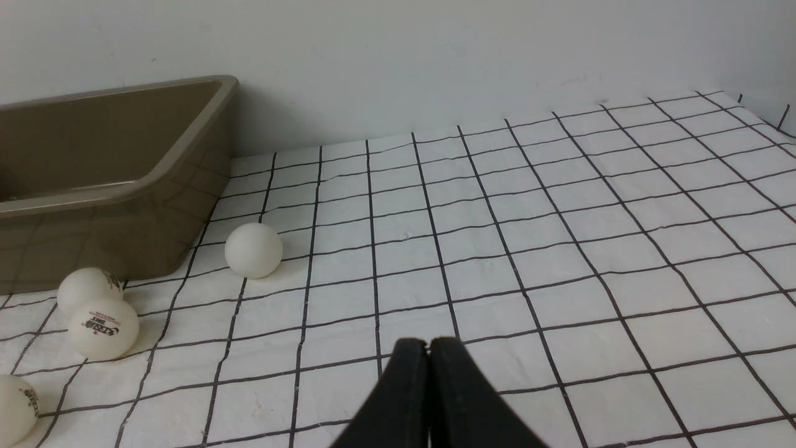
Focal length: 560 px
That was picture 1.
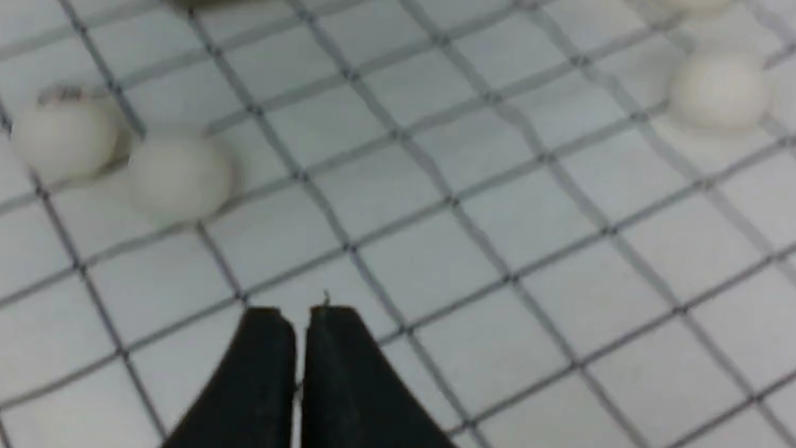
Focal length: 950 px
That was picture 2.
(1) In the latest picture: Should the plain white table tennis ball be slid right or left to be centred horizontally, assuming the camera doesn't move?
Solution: left
